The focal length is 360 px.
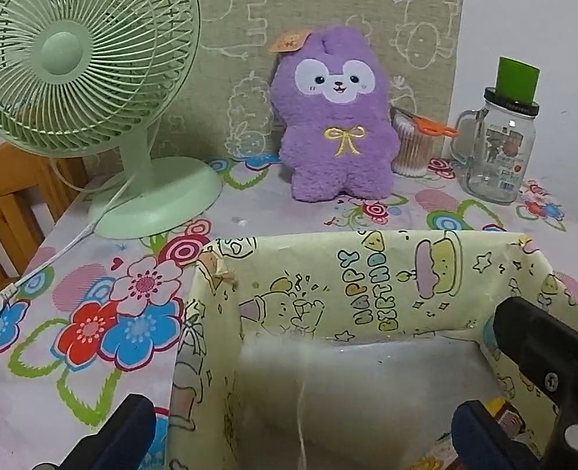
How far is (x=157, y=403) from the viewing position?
209mm

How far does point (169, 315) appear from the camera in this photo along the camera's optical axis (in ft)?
0.90

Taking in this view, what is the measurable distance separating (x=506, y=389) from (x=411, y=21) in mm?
455

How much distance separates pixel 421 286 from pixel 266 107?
369 mm

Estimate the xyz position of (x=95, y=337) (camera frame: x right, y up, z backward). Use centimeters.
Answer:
(-16.1, -7.8, -25.6)

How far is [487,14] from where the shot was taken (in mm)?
391

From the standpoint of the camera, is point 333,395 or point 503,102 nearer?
point 333,395

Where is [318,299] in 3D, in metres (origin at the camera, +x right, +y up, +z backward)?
(0.017, -0.036, -0.200)

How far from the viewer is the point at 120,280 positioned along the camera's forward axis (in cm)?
31.1

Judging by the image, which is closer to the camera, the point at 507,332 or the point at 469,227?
the point at 507,332

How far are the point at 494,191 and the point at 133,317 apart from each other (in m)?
0.43

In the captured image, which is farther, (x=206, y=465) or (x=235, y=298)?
(x=235, y=298)

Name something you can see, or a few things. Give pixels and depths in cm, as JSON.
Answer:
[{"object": "green desk fan", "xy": [82, 63], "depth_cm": 22.2}, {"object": "green lid", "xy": [518, 81], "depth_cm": 32.9}, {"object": "floral tablecloth", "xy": [94, 320], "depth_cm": 27.1}, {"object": "purple plush toy", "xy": [336, 119], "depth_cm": 37.3}]

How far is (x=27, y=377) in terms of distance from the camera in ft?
0.72

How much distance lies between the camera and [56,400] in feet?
0.68

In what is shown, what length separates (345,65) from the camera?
1.261ft

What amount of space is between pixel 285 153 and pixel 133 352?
10.40 inches

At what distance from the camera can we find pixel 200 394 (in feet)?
0.41
